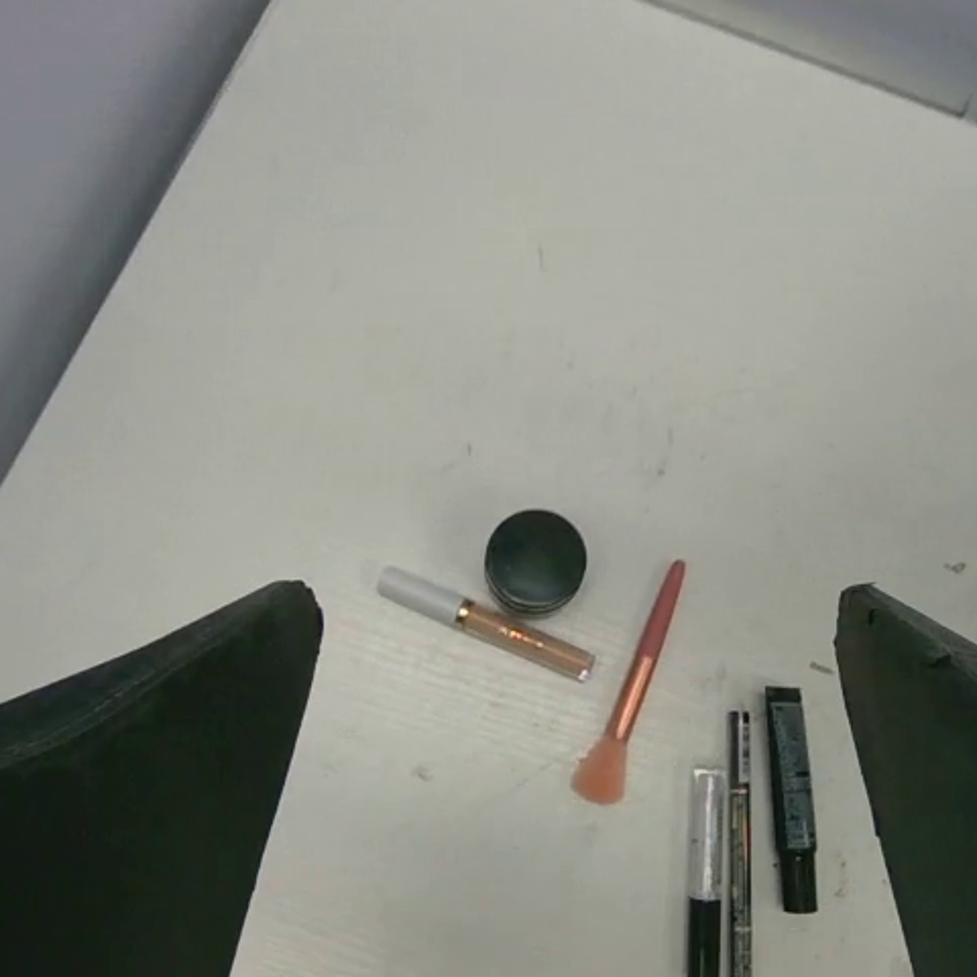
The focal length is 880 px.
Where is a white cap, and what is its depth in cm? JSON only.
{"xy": [420, 595], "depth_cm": 41.0}
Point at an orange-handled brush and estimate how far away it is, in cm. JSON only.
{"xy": [599, 782], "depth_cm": 39.7}
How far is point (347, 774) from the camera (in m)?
0.386
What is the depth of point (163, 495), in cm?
41.0
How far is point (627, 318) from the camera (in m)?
0.468
